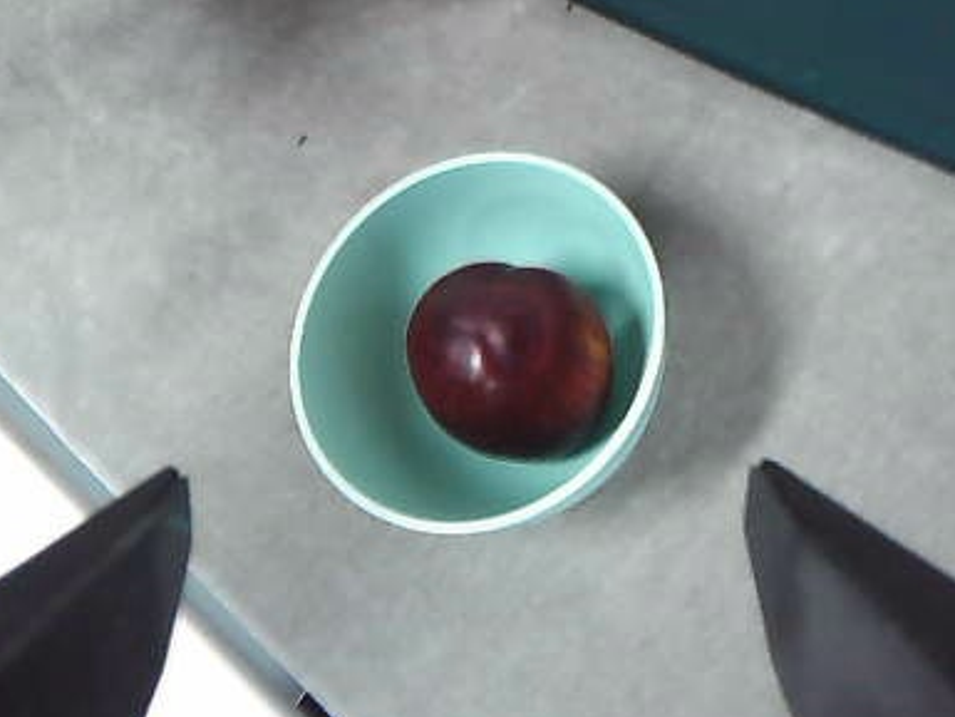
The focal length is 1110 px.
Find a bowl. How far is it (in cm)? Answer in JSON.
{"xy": [522, 209], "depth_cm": 36.9}
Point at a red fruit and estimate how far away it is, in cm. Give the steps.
Location: (509, 346)
Edges: (410, 359), (611, 359)
Apparent size = 611 - 410 = 201 px
Real size ≈ 6.0 cm
Distance = focal length * real size / apparent size = 1110 * 6.0 / 201 = 33.1 cm
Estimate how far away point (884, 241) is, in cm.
35.1
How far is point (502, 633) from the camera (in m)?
0.345
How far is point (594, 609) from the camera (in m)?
0.338
